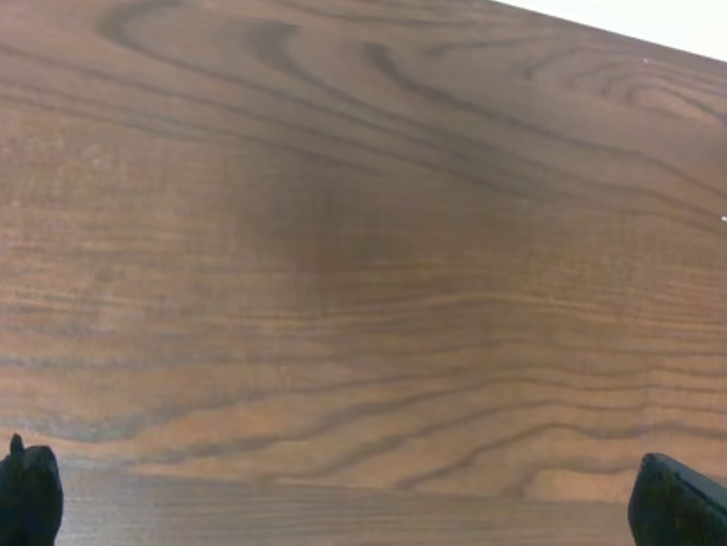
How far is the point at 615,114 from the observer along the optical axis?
0.443m

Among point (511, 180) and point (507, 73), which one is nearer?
point (511, 180)

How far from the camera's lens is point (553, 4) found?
0.445m

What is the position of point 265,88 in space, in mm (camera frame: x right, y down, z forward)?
(-63, -118, 368)

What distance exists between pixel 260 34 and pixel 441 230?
0.572 feet

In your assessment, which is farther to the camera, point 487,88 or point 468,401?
point 487,88

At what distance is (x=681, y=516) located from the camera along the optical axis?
8.3 cm

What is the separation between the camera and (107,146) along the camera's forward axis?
0.330 metres

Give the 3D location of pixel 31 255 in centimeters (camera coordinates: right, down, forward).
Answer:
(-17.8, -0.9, 30.2)

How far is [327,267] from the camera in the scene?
0.345 meters

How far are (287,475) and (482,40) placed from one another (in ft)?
1.082

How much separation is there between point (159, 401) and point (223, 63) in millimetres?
212

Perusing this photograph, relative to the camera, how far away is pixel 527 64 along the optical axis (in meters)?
0.432

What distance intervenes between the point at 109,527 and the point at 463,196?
0.282 metres

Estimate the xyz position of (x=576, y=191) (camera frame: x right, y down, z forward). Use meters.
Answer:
(0.150, -0.057, 0.412)

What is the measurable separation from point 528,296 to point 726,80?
0.929ft

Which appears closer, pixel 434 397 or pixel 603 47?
pixel 434 397

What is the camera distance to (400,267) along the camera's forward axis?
0.358 m

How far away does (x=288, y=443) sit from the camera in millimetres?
310

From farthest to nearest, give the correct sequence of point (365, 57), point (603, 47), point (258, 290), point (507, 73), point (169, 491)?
point (603, 47) → point (507, 73) → point (365, 57) → point (258, 290) → point (169, 491)

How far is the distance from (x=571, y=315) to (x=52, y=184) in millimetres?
326

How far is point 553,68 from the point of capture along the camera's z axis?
17.25 inches

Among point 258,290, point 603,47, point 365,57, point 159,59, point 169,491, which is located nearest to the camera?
point 169,491
